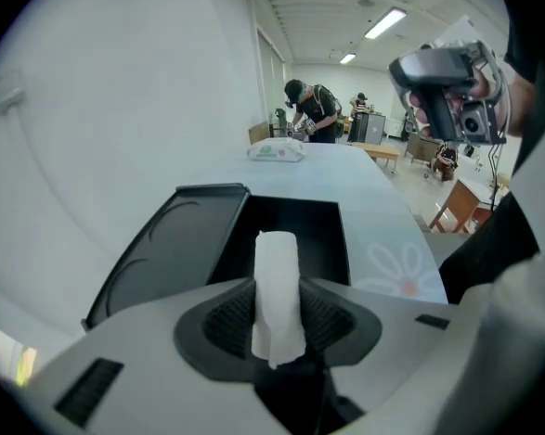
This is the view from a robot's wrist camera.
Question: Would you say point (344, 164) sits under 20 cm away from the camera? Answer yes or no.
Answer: no

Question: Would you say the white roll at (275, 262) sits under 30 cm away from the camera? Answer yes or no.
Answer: yes

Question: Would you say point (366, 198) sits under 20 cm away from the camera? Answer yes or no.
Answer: no

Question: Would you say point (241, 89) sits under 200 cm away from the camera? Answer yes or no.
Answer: yes

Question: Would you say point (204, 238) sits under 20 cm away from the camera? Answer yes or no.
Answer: yes

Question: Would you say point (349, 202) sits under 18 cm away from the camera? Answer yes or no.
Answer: no

